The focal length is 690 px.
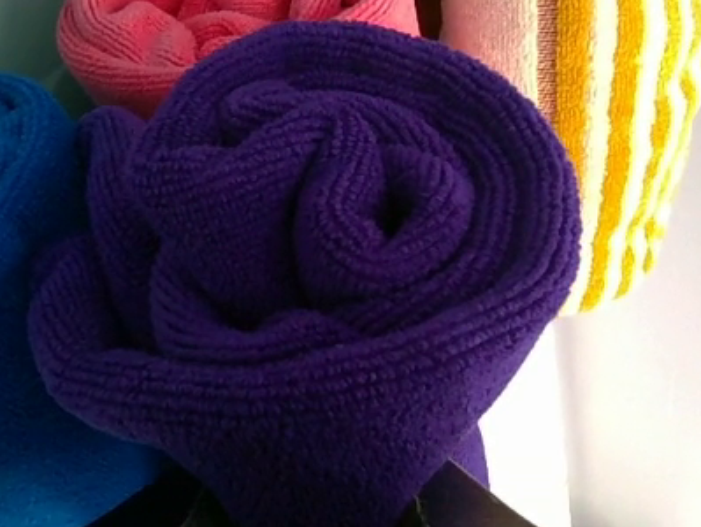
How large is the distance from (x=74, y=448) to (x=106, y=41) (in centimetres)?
9.1

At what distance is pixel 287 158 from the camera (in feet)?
0.299

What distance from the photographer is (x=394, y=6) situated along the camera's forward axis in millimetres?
163

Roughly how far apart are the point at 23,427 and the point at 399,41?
9.5 cm

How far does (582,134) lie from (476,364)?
143mm

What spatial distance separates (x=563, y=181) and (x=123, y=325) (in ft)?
0.219

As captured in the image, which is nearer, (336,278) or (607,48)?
(336,278)

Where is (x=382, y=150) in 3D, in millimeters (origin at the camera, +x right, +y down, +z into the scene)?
(4, -15, 94)

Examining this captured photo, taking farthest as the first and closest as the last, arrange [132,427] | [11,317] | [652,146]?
[652,146] > [11,317] > [132,427]

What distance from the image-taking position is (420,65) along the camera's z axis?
100 millimetres

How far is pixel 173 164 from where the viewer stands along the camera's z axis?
9.1 cm

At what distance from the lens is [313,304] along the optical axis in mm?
92

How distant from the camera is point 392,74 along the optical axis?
0.334ft

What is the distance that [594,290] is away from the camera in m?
0.257

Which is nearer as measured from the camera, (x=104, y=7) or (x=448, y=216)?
(x=448, y=216)

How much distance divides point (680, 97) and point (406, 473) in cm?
17.8

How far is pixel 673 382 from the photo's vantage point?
0.509m

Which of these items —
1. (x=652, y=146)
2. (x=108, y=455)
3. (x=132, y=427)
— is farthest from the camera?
(x=652, y=146)

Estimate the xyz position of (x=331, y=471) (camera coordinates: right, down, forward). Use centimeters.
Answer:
(-0.2, 2.6, 8.4)

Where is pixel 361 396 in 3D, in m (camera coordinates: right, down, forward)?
(0.001, 0.016, 0.081)

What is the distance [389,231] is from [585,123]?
13.3 centimetres

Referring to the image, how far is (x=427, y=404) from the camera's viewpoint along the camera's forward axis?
0.083 metres
